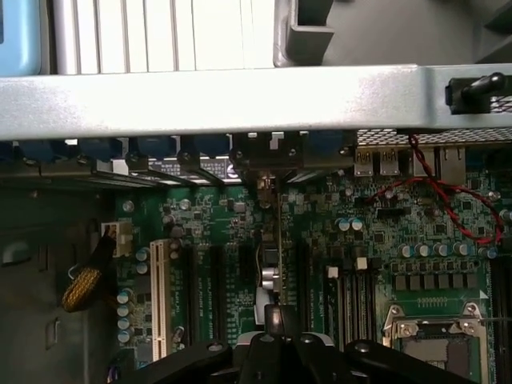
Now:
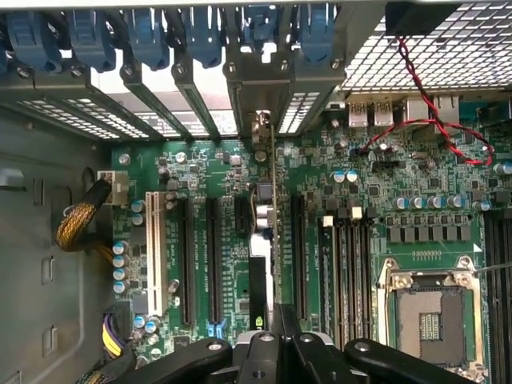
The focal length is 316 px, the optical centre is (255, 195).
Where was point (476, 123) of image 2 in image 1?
[482, 169]
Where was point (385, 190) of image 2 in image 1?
[390, 236]
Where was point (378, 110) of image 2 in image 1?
[383, 159]
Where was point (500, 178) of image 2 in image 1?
[506, 224]
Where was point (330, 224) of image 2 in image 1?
[335, 275]
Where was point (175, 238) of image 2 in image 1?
[179, 285]
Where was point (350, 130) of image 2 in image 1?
[355, 177]
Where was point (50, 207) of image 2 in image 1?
[55, 269]
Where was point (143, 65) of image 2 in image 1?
[149, 156]
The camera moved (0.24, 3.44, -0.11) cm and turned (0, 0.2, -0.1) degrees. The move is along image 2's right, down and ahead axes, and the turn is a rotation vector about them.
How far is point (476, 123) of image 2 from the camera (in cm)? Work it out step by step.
Match in image 1: (482, 169)
Lens distortion: small
With the camera's turn undone = (482, 169) rotated by (0, -0.2, 0.1) degrees = (480, 169)
Disparity in y = 169 - 123 = 46 px
Pixels from centre = 169 - 195 = -26 px
Depth = (focal length * move down - pixels from centre * move ahead) / disparity = (316 * 3.44 - (-26) * (-0.11)) / 46 = (1087.04 - 2.86) / 46 = 1084.18 / 46 = 23.6 cm
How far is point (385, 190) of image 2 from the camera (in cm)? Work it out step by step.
Match in image 1: (390, 236)
Lens distortion: small
With the camera's turn undone = (390, 236) rotated by (0, -0.2, 0.1) degrees = (389, 236)
Disparity in y = 236 - 190 = 46 px
Pixels from centre = 236 - 195 = 41 px
Depth = (focal length * move down - pixels from centre * move ahead) / disparity = (316 * 3.44 - 41 * (-0.11)) / 46 = (1087.04 - (-4.51)) / 46 = 1091.55 / 46 = 23.7 cm
